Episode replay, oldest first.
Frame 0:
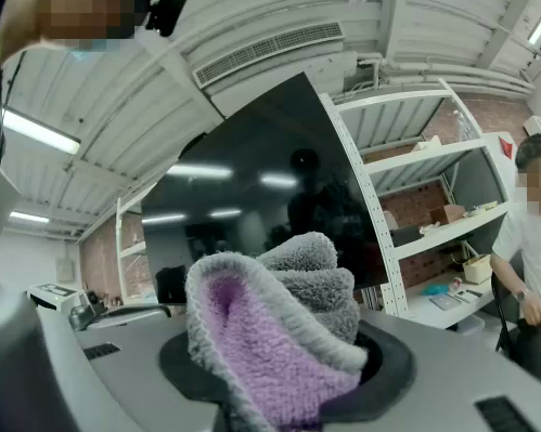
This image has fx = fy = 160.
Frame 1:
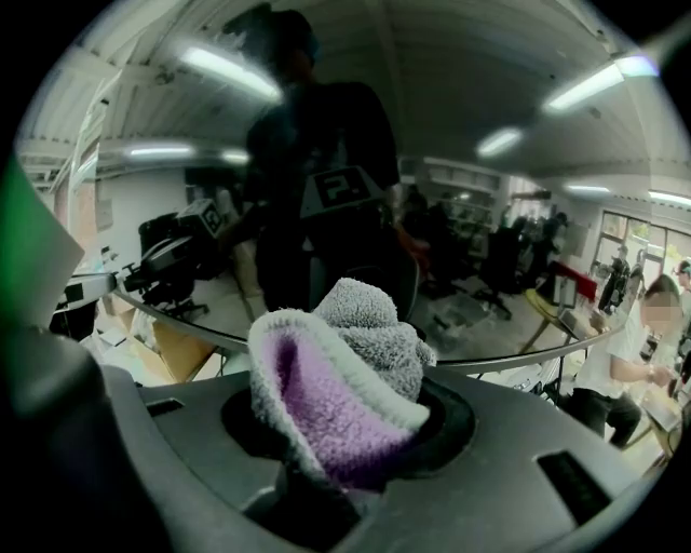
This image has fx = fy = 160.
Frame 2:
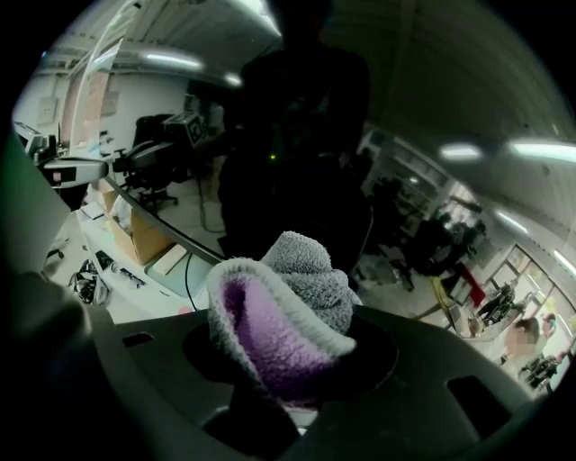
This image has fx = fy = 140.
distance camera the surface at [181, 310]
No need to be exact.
365 millimetres.
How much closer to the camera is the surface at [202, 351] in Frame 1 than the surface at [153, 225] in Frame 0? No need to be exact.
414 millimetres.
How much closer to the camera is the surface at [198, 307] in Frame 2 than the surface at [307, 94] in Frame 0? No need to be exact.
63 millimetres.
